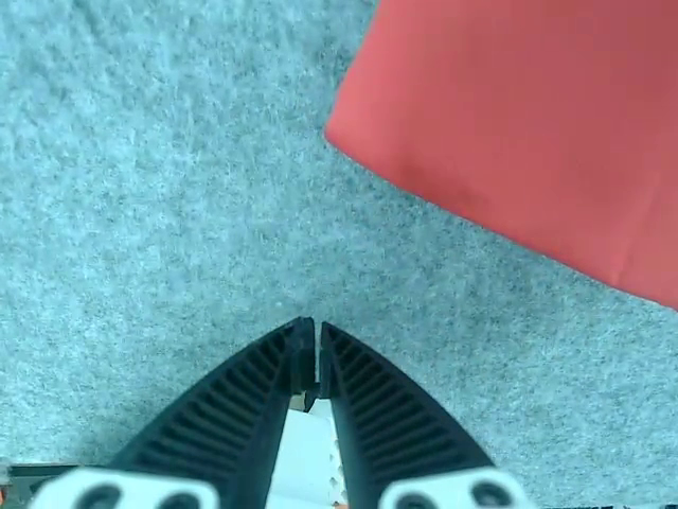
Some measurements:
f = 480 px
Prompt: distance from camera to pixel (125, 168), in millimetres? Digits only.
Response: 198

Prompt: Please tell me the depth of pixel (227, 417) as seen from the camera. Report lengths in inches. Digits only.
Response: 3.7

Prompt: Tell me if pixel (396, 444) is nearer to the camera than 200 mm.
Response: yep

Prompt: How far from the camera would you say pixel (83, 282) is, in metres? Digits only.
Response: 0.219

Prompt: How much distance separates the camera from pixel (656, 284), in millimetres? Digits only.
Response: 177

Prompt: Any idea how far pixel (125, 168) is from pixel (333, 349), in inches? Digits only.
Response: 5.2

